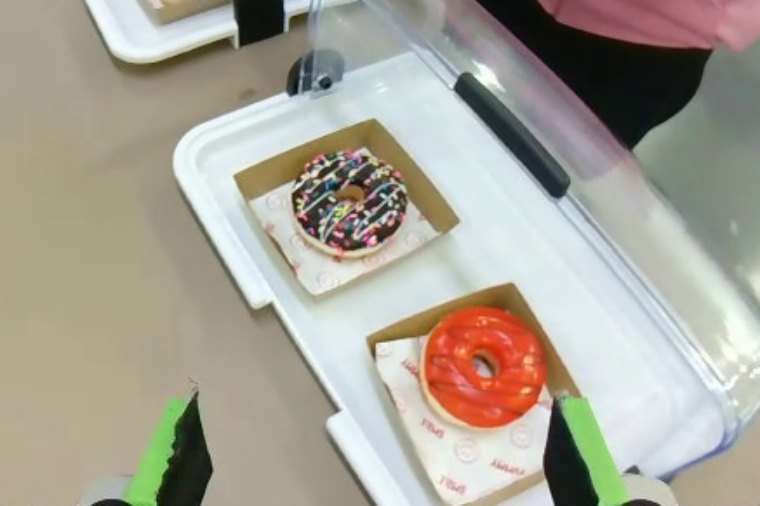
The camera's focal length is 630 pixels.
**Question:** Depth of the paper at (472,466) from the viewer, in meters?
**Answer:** From the viewpoint of this photo, the paper at (472,466) is 0.42 meters away.

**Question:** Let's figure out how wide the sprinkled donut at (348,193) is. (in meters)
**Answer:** The sprinkled donut at (348,193) measures 0.09 meters across.

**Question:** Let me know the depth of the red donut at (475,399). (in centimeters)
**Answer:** From where the picture was taken, the red donut at (475,399) is about 43 centimeters away.

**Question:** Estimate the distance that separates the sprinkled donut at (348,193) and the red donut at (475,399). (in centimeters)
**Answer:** Measured point to point, the sprinkled donut at (348,193) and the red donut at (475,399) are 19 centimeters apart.

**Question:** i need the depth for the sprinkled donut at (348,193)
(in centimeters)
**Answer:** From the lens, the sprinkled donut at (348,193) is about 50 centimeters away.

